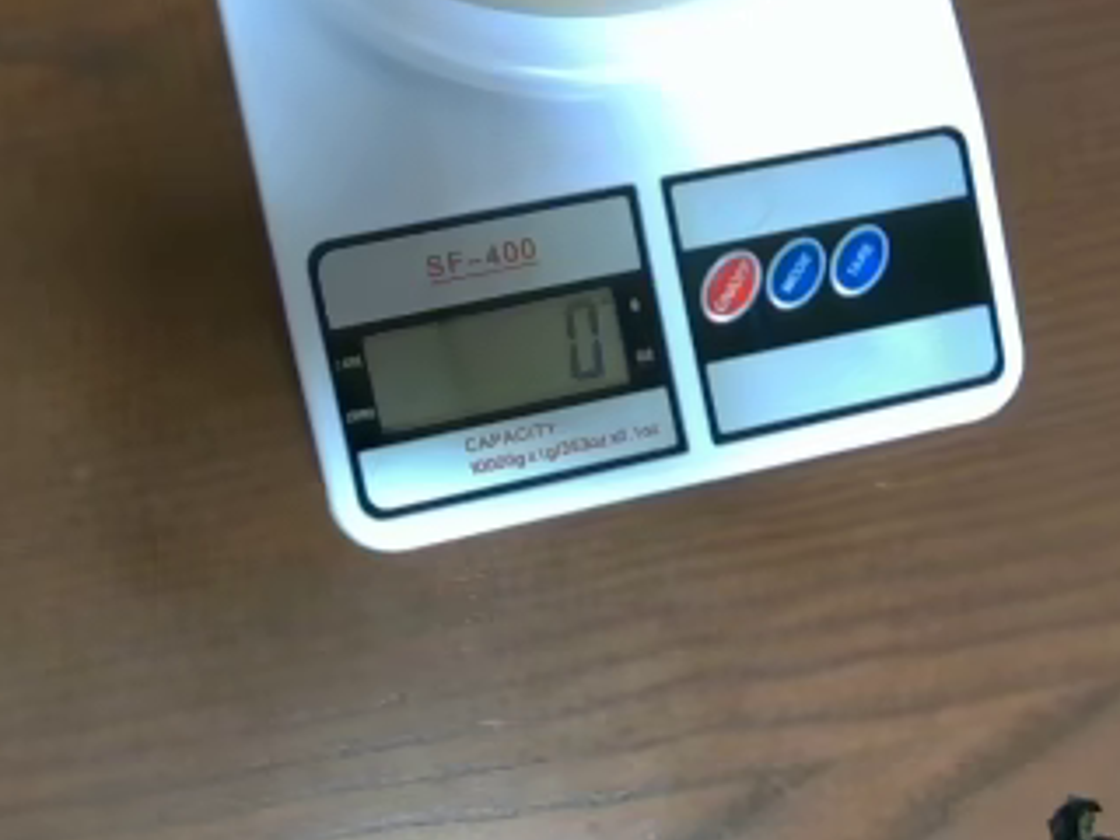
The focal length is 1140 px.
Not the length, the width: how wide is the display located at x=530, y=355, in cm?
1.9 cm
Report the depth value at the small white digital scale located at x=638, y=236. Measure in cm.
23.0 cm
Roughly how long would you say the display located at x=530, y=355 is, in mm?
50 mm
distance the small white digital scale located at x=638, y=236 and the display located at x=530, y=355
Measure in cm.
3.3 cm
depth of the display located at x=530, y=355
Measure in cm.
22.7 cm
